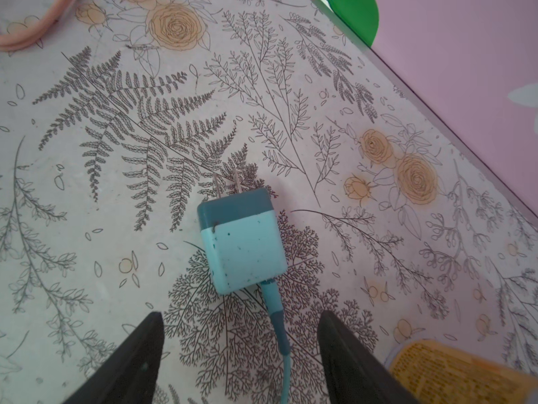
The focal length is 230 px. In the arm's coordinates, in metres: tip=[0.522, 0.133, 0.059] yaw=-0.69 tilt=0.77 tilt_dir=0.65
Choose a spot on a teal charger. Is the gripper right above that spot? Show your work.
Teal charger: at (238, 223)
Spot straight below the gripper: (222, 308)
Offset right in the image ≈ 0.003 m
Offset up in the image ≈ 0.042 m
Image right, in the arm's axes = (cos(yaw), sin(yaw)) = (cos(-0.69), sin(-0.69)) = (0.771, -0.637)
Image up, in the arm's axes = (-sin(yaw), cos(yaw)) = (0.637, 0.771)
Move = offset right × image right + offset up × image up = 0.003 × (0.771, -0.637) + 0.042 × (0.637, 0.771) = (0.029, 0.030) m
Goal = tip + move = (0.522, 0.133) + (0.029, 0.030) = (0.551, 0.163) m
Distance to move = √(0.029² + 0.030²) = 0.042 m
Lined up (within 0.02 m)? 0.042 ≥ 0.02, so no
